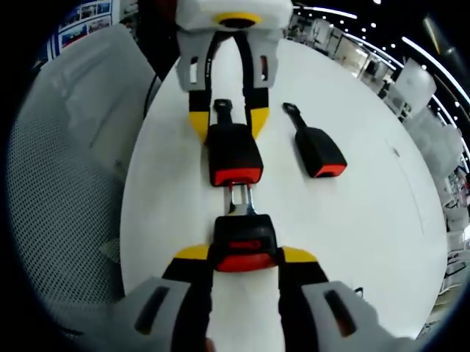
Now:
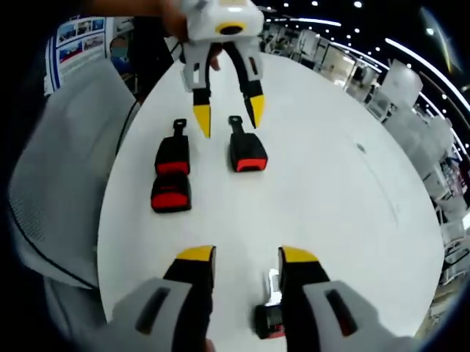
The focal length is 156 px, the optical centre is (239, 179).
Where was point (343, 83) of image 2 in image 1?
[355, 75]
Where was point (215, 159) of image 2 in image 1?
[281, 158]
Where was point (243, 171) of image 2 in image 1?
[315, 177]
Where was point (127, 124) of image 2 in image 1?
[144, 103]
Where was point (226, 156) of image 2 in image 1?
[293, 155]
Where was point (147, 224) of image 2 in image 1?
hidden
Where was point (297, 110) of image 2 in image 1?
[340, 104]
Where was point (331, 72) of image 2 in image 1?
[343, 63]
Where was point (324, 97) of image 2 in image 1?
[354, 92]
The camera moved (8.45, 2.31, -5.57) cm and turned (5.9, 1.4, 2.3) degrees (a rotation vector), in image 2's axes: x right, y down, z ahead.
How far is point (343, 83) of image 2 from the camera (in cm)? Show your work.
In image 1: (355, 75)
Lens distortion: too large to triangulate
Estimated depth ≈ 349.1 cm
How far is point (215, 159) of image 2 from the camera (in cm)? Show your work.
In image 1: (281, 158)
Lens distortion: small
Without the rotation = (281, 158) rotated by (-5.9, -1.4, -2.3) degrees = (276, 173)
Parallax in x = 276 - 215 = 61 px
Pixels from centre = 276 - 239 = 37 px
Depth = (focal length · move right - pixels from centre · move ahead) / parallax = (156 · 8.45 - 37 · (-5.57)) / 61 = (1318.2 - (-206.09)) / 61 = 1524.29 / 61 = 25.0 cm
